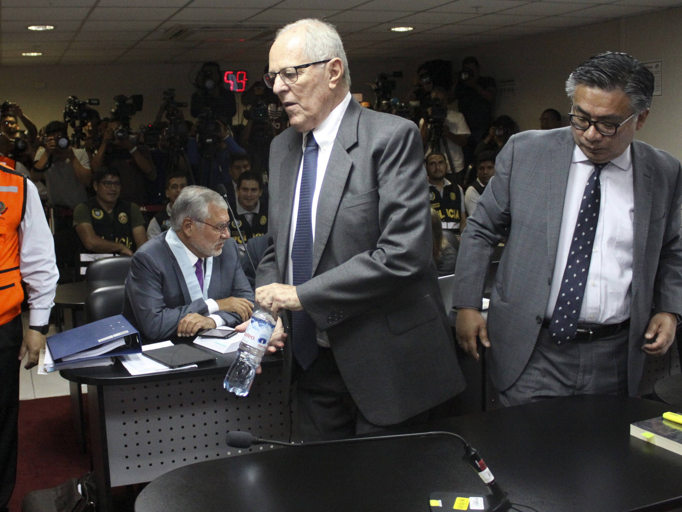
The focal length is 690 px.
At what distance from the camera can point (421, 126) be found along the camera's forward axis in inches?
275

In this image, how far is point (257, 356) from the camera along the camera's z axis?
5.28 feet

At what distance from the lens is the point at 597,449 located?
4.56 feet

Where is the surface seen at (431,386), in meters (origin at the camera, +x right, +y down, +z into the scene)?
(0.20, 0.30, 1.57)

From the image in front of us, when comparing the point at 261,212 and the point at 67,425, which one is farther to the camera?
the point at 261,212

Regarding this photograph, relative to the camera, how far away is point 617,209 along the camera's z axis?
1.75 meters

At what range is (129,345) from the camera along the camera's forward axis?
215cm

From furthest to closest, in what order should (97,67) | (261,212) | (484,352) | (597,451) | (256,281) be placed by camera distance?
(97,67)
(261,212)
(484,352)
(256,281)
(597,451)

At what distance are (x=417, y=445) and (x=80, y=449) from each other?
233 centimetres

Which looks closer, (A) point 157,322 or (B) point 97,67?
(A) point 157,322

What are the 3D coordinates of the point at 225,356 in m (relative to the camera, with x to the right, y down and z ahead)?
(-0.37, 0.33, 2.22)

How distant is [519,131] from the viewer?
8558 millimetres

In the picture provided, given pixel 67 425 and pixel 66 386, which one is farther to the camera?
pixel 66 386

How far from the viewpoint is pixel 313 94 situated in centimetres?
152

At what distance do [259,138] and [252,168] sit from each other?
280 mm

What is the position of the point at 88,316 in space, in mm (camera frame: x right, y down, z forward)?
(-1078, 258, 2908)

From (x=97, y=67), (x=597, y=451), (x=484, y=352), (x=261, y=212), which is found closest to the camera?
(x=597, y=451)

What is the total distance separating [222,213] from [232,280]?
0.34 m

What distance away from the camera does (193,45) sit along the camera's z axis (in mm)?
7543

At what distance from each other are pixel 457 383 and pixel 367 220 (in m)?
0.44

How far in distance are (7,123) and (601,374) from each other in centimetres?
631

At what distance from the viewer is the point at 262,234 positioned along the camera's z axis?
17.1 feet

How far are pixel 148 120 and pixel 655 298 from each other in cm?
849
